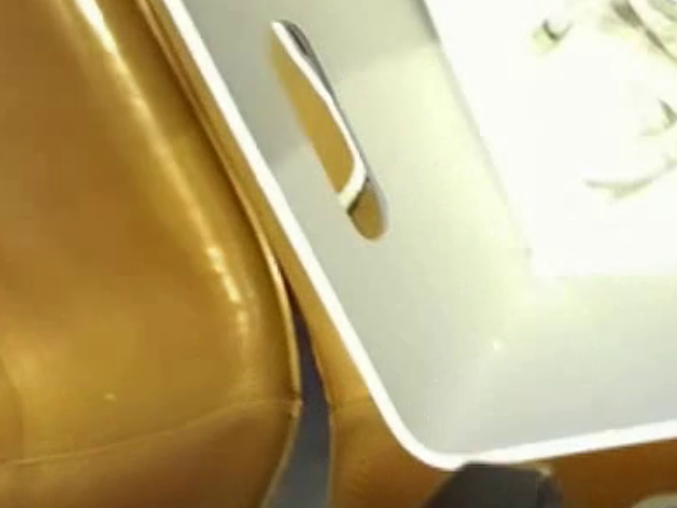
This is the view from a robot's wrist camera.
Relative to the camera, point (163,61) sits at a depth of 70.2 cm.
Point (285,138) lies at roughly 54.0 cm from the camera.
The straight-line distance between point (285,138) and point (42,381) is 34.9 cm.
